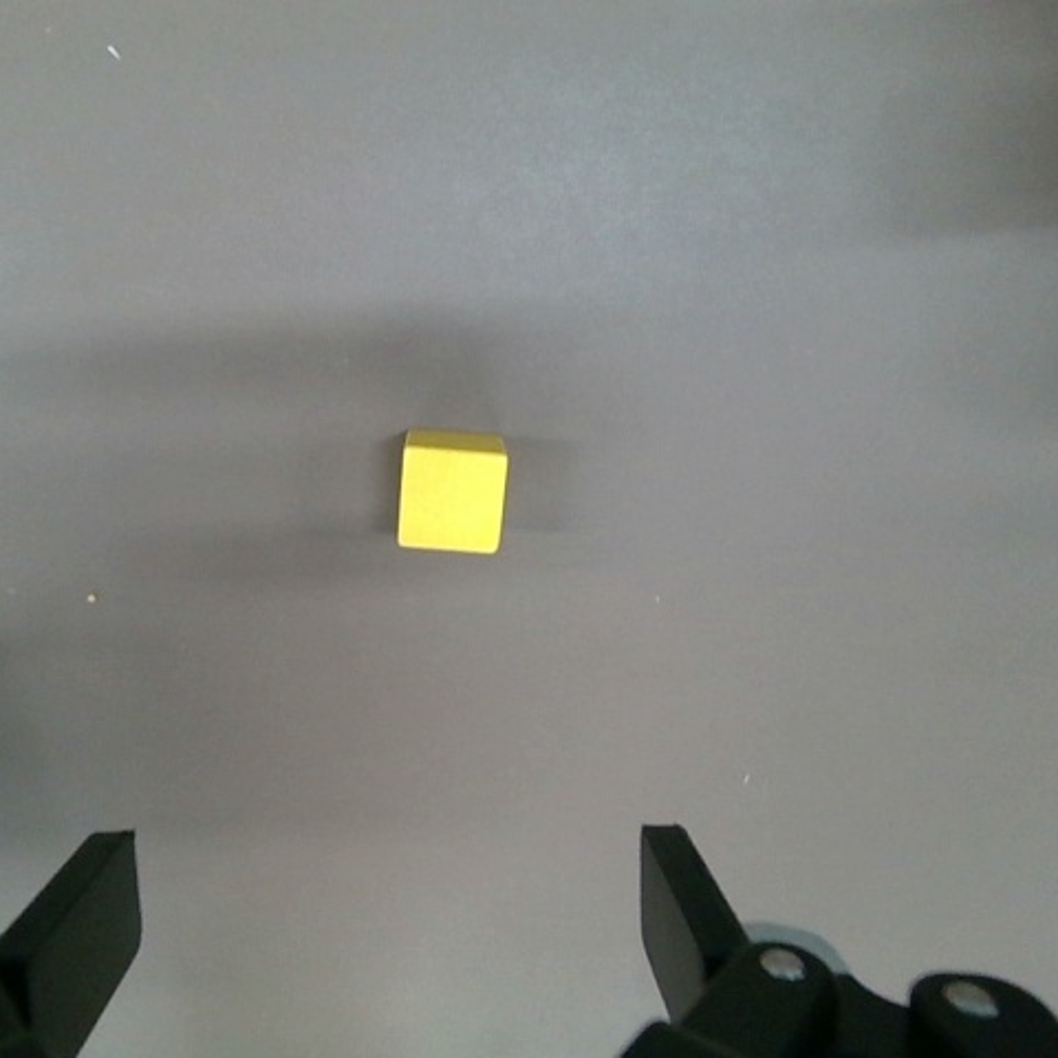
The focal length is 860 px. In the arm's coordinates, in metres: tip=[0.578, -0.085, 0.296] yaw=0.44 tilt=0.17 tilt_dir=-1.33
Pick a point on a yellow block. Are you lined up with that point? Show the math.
Yellow block: at (455, 492)
Going straight down, the gripper lands at: (435, 505)
Gap right in the image ~ 0.010 m
Gap up in the image ~ 0.006 m
Image right, in the arm's axes = (cos(yaw), sin(yaw)) = (cos(0.44), sin(0.44)) = (0.905, 0.426)
Image up, in the arm's axes = (-sin(yaw), cos(yaw)) = (-0.426, 0.905)
Move = gap right * image right + gap up * image up = 0.010 * (0.905, 0.426) + 0.006 * (-0.426, 0.905) = (0.006, 0.010) m
Goal = tip + move = (0.578, -0.085) + (0.006, 0.010) = (0.584, -0.075) m
Length of the move = sqrt(0.006**2 + 0.010**2) = 0.012 m
Lined up (within 0.02 m)? 0.012 < 0.02, so yes
